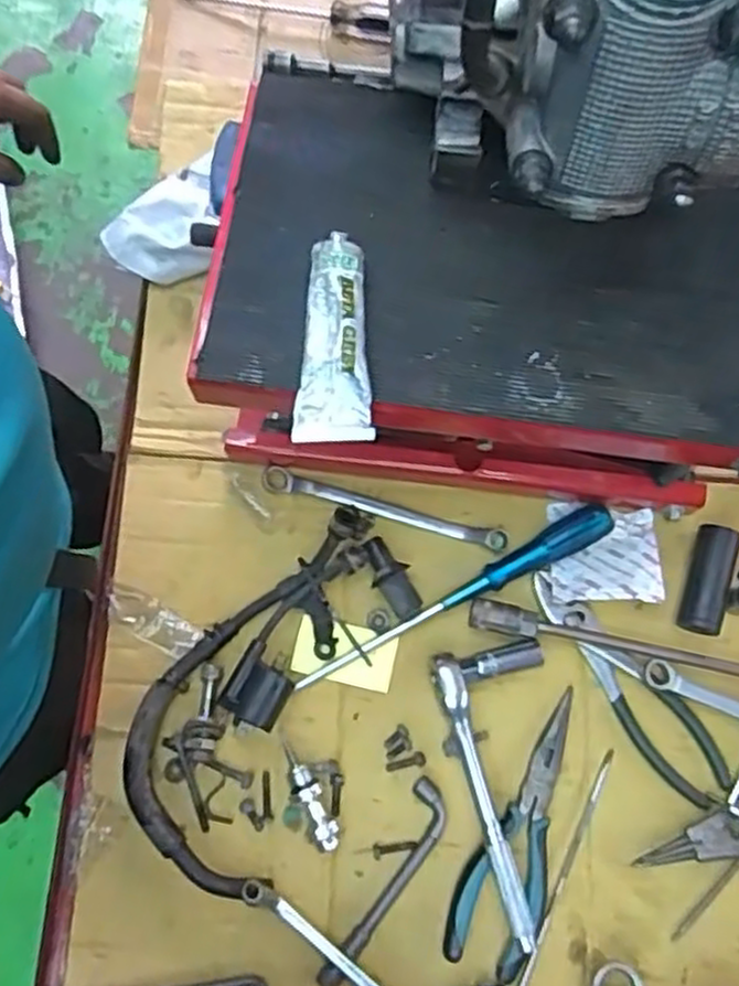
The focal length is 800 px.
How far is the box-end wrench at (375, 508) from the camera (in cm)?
61.4
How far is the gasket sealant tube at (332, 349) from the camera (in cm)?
46.2
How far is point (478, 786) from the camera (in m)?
0.543
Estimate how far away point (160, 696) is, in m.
0.541
